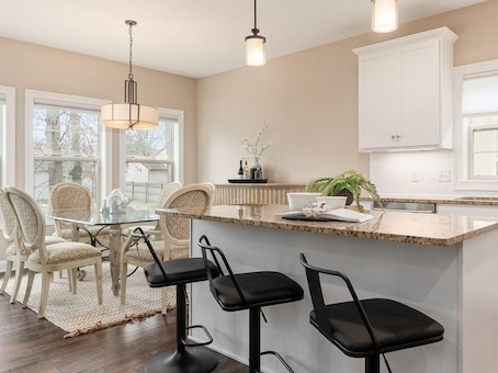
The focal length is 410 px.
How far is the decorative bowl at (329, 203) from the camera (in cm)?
197.9
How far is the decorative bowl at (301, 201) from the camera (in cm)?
207.0
